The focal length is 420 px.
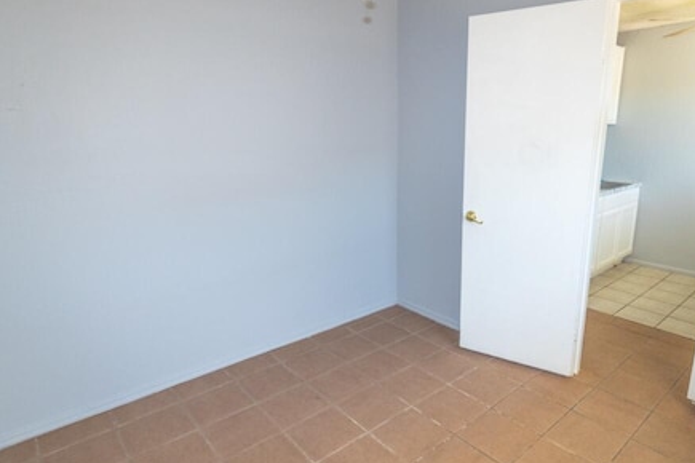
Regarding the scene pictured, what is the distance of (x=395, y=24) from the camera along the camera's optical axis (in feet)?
9.93

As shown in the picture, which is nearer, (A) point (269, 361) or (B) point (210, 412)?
(B) point (210, 412)

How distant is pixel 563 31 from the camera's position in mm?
1972

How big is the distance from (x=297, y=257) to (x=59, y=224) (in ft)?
4.12

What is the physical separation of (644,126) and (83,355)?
4.95 meters

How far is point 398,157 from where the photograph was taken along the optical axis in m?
3.23

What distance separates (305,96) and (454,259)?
1.49 meters

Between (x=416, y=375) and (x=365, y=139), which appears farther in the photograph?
(x=365, y=139)

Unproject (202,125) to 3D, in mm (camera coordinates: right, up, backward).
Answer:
(-760, 575, -2411)

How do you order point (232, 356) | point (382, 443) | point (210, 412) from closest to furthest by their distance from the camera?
1. point (382, 443)
2. point (210, 412)
3. point (232, 356)

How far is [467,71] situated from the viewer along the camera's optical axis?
247 centimetres

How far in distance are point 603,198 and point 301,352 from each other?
2879 millimetres

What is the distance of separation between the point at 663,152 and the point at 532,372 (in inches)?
119

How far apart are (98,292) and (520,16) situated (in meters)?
2.57

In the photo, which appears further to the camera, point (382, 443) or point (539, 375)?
point (539, 375)

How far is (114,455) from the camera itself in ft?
6.72

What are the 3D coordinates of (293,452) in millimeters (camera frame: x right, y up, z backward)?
(-231, -1014, -1957)

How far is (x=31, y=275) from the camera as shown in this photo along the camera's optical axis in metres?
2.11

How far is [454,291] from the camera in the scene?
2.97 metres

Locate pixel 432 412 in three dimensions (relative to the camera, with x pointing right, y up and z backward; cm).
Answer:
(45, -94, -212)

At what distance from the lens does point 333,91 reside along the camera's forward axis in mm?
2831

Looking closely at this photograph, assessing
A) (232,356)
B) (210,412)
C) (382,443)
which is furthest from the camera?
(232,356)

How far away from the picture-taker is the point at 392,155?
3.21 metres
